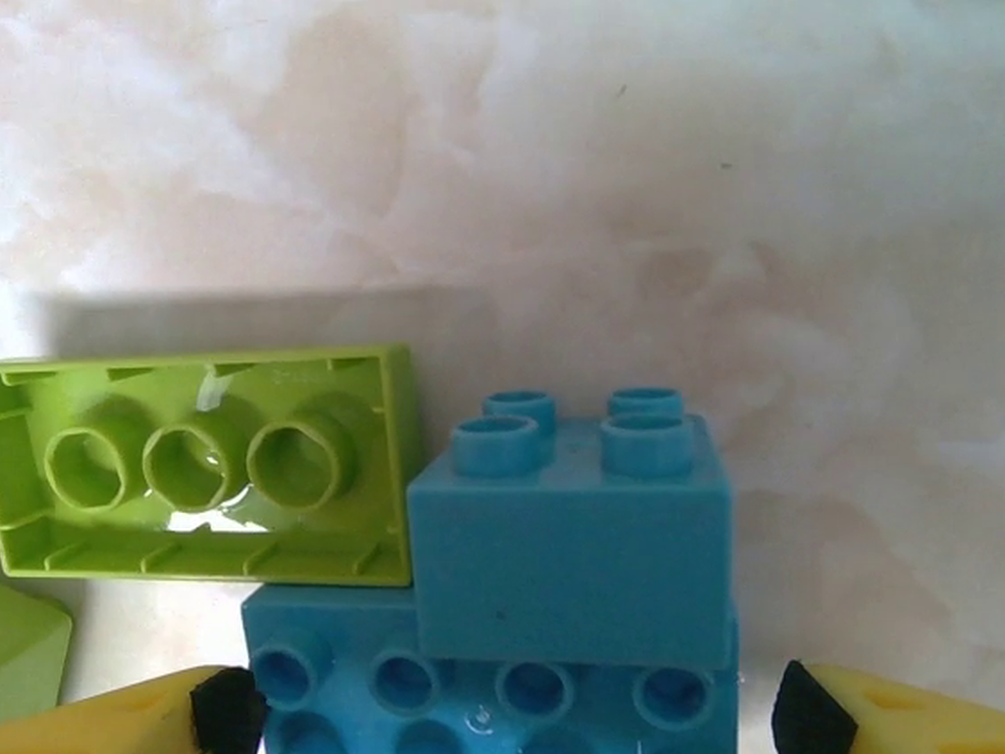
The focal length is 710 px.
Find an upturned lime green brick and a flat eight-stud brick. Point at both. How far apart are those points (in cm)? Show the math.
Upturned lime green brick: at (190, 467), depth ≈ 10.1 cm
Flat eight-stud brick: at (475, 740), depth ≈ 9.2 cm
Difference across the image ≈ 5.5 cm
Depth difference = 10.1 - 9.2 = 0.9 cm
Straight-line distance = sqrt(difference across the image^2 + depth difference^2) = sqrt(5.5^2 + 0.9^2) = 5.6 cm
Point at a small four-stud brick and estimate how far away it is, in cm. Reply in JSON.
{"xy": [573, 552], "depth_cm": 6.9}
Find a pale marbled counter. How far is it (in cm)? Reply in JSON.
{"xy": [743, 213], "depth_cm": 8.8}
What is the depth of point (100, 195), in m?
0.102
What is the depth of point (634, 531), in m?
0.067
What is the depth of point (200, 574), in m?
0.099
